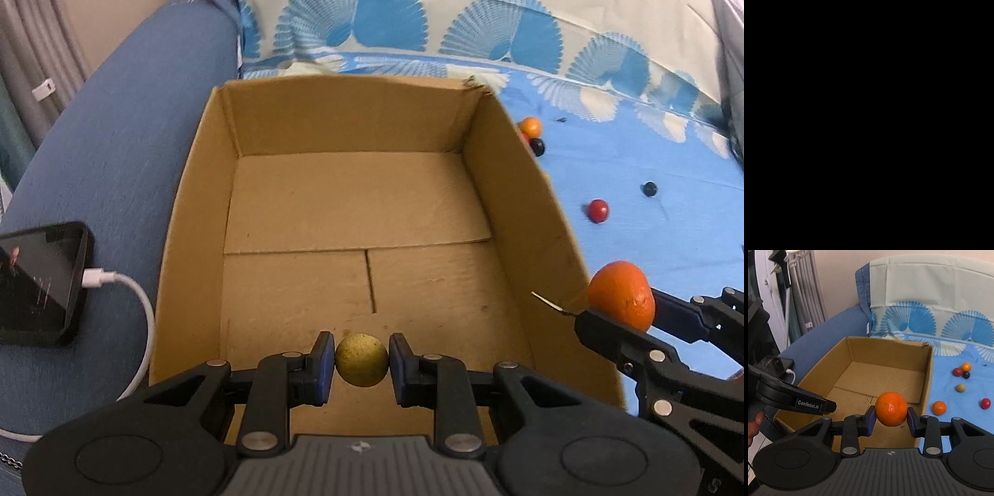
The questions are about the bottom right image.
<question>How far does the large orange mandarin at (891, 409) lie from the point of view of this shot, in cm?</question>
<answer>It's 12.8 centimeters away.</answer>
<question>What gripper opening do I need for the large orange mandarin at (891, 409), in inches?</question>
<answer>Around 1.3 inches, I'd say.</answer>
